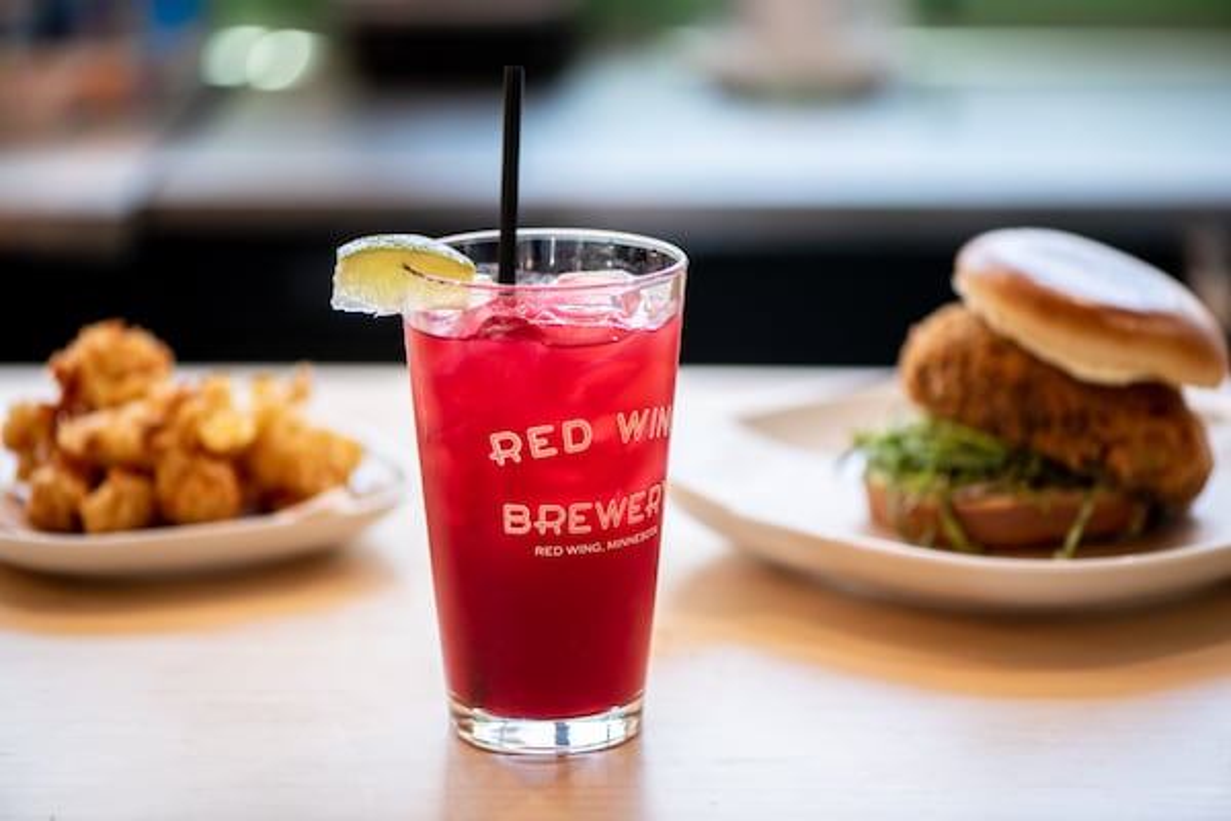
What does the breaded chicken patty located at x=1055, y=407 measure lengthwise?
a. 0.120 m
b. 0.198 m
a.
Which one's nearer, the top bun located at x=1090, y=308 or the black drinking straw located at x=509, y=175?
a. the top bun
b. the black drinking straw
b.
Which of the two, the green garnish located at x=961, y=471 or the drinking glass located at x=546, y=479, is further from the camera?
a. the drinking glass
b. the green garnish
b.
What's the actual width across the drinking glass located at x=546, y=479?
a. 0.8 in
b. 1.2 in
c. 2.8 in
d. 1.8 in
c.
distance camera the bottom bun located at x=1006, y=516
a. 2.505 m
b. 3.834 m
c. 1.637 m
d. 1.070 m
d.
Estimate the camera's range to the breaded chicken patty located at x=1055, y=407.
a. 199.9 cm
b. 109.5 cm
b.
